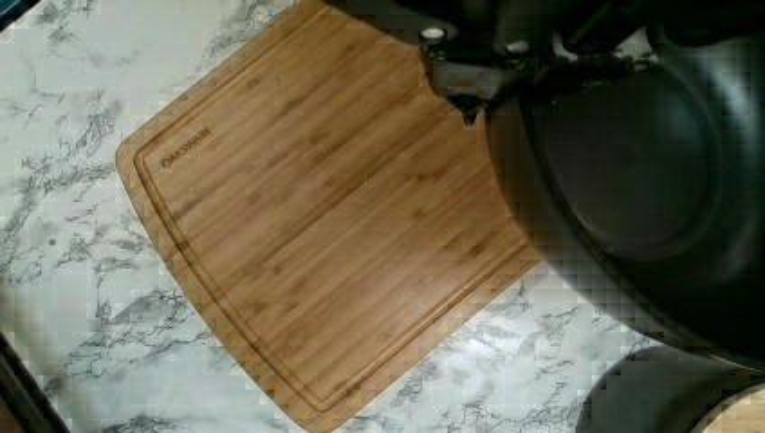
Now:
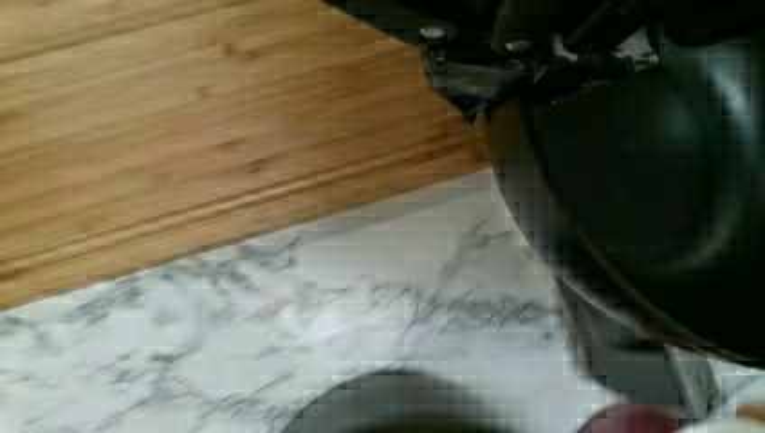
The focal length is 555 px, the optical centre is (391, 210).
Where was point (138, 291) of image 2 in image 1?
[433, 365]
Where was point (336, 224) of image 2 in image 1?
[545, 264]
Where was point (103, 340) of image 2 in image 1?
[427, 408]
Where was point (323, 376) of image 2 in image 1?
[587, 374]
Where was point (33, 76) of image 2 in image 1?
[303, 250]
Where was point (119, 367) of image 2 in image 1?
[447, 422]
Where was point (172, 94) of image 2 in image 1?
[399, 223]
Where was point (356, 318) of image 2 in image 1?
[591, 325]
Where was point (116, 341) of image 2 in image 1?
[436, 406]
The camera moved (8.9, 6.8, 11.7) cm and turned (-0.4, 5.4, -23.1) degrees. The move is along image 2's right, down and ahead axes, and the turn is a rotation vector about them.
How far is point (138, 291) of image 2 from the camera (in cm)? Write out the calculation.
Same point in image 1: (433, 365)
Lens distortion: small
Without the rotation = (433, 365) rotated by (0.4, -5.4, 23.1) degrees = (319, 355)
Disparity in x = 319 − 138 = 181 px
Pixels from centre = 319 − 391 = -72 px
Depth = (focal length × move right − pixels from centre × move ahead) / disparity = (555 × 8.9 − (-72) × 11.7) / 181 = (4939.5 − (-842.4)) / 181 = 5781.9 / 181 = 31.9 cm
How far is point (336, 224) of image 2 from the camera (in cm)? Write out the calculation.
Same point in image 1: (545, 264)
Lens distortion: small
Without the rotation = (545, 264) rotated by (0.4, -5.4, 23.1) degrees = (459, 304)
Disparity in x = 459 − 336 = 123 px
Pixels from centre = 459 − 391 = 68 px
Depth = (focal length × move right − pixels from centre × move ahead) / disparity = (555 × 8.9 − 68 × 11.7) / 123 = (4939.5 − 795.6) / 123 = 4143.9 / 123 = 33.7 cm
